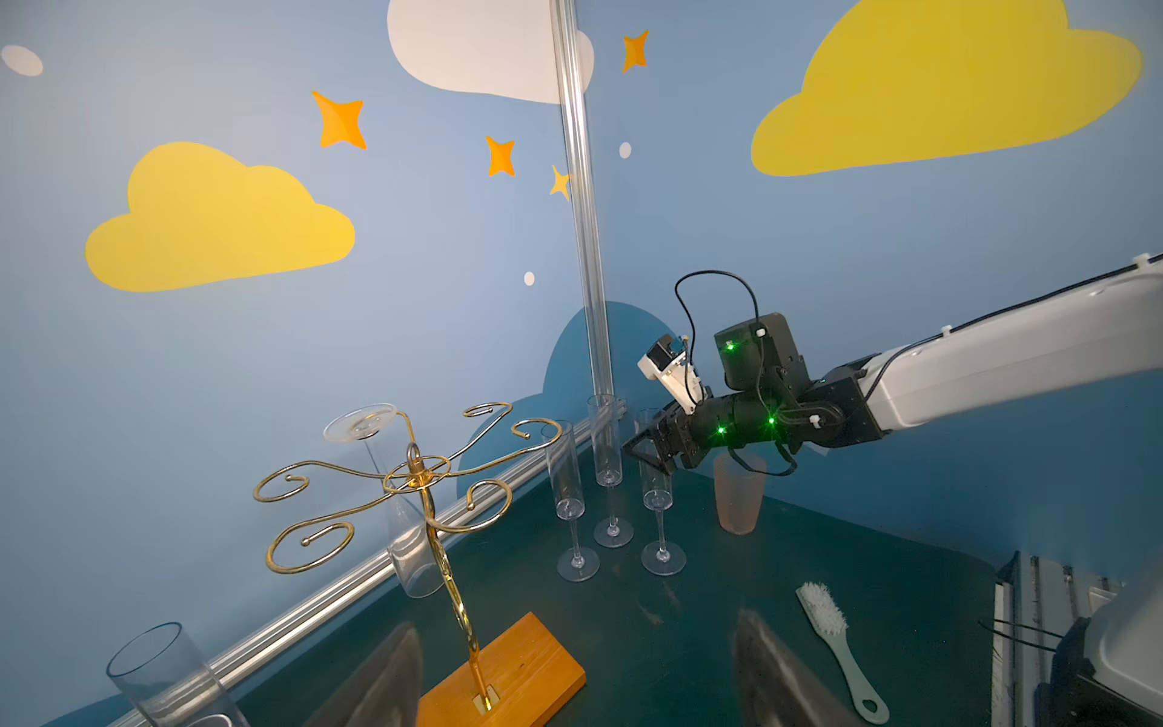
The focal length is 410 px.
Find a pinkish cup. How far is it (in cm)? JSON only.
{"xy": [738, 497], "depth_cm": 64.5}
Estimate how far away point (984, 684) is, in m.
0.44
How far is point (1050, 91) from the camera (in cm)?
42.6
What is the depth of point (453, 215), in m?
0.64
